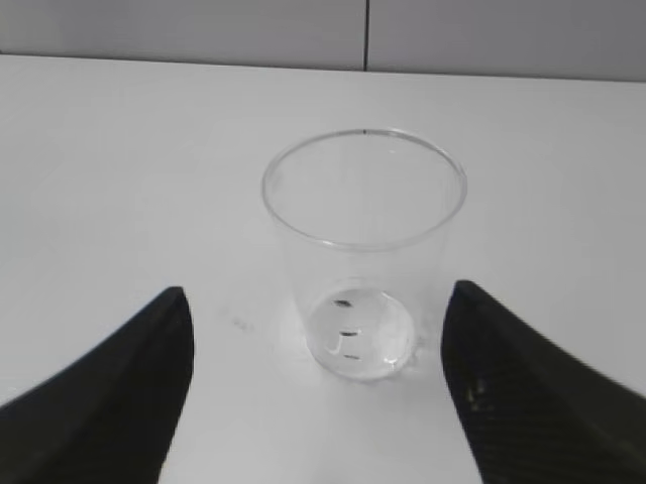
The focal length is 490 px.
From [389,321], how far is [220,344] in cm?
8.8

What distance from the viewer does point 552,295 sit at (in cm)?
24.1

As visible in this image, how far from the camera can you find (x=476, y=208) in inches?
11.48

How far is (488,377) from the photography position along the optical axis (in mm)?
98

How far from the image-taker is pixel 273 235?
0.287 m

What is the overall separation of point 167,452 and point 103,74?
1.458ft

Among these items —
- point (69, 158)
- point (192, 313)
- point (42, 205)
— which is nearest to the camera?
point (192, 313)

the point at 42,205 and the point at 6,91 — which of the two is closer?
the point at 42,205

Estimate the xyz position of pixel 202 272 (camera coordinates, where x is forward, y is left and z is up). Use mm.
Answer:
(269, 67, -27)

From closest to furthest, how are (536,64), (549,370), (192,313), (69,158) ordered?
(549,370), (192,313), (69,158), (536,64)

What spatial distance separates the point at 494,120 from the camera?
1.183 feet

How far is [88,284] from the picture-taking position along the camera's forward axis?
0.879 feet

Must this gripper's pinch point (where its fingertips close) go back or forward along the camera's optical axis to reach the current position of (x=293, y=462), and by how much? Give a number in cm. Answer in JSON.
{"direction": "forward", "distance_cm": 7.0}

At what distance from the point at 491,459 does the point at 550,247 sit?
191 millimetres

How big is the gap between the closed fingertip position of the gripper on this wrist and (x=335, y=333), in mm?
77

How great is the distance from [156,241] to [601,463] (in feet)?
0.865

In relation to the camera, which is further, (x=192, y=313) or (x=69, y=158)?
(x=69, y=158)

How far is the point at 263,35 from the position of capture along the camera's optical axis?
46.1 cm

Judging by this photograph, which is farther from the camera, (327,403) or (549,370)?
(327,403)

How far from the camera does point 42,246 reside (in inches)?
11.55

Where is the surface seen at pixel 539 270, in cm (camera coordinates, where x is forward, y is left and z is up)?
(25.4, -10.9, -2.4)

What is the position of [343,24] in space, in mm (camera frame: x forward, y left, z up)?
(439, -16, 176)

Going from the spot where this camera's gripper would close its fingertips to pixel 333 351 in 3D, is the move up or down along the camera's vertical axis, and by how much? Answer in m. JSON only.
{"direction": "down", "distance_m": 0.028}

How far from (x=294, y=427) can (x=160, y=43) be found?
0.411m

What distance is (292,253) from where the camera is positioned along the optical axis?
0.581 ft

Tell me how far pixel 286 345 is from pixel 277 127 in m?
0.194

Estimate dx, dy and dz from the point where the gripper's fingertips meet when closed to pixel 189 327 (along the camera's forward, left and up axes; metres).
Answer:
(-0.003, 0.031, 0.001)
